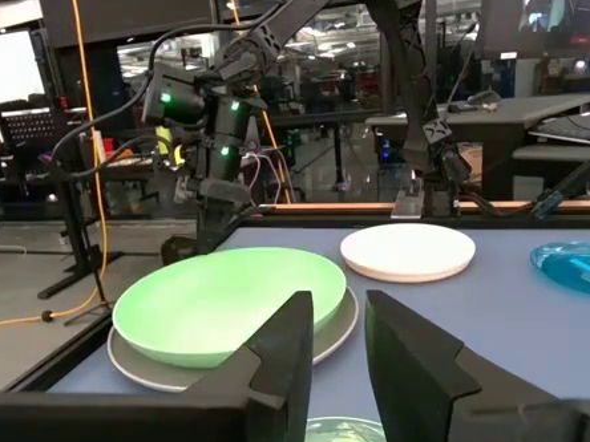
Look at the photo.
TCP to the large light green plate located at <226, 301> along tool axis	36.2 centimeters
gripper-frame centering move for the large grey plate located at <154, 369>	left 13.8 centimeters / down 19.2 centimeters
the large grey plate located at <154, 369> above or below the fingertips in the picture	below
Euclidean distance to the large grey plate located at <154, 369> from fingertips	32.5 centimeters
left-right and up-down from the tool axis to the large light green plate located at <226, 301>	left 9.5 centimeters / down 20.0 centimeters
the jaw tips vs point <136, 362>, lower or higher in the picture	higher
